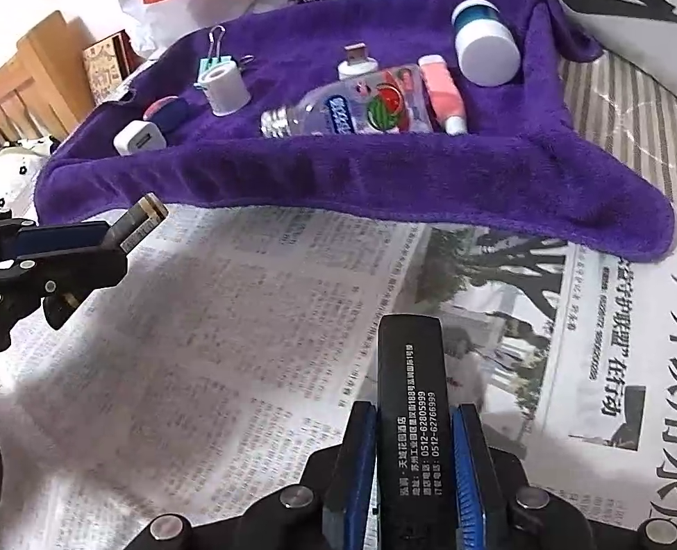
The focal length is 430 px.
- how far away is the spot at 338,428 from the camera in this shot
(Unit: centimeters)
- around 13.8 centimeters
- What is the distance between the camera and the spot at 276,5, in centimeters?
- around 41.1 centimeters
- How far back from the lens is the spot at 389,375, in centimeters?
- around 12.2 centimeters
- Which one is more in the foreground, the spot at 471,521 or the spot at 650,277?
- the spot at 471,521
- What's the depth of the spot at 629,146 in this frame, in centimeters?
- around 17.8 centimeters
